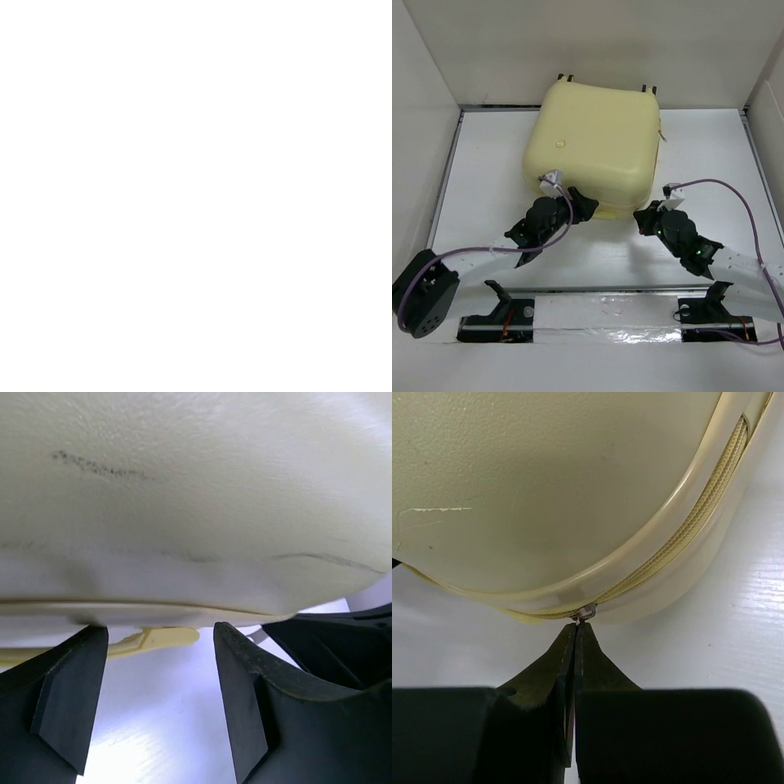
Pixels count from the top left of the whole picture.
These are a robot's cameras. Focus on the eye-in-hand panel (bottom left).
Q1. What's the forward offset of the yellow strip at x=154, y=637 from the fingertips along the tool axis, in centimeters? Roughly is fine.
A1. About 2 cm along the axis.

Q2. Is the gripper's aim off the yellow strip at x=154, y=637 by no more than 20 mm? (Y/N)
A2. N

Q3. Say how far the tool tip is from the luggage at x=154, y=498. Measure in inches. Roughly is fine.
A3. It's 3 in.

